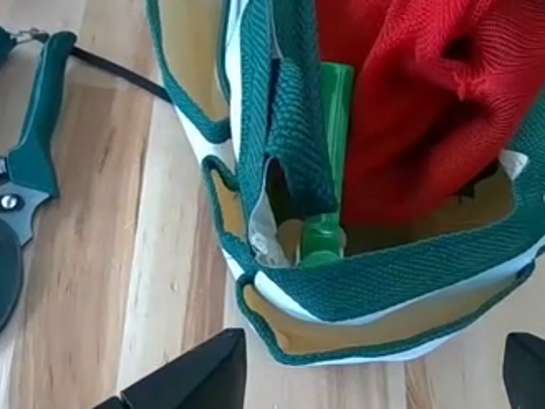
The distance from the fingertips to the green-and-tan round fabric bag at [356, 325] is 1.6 in.
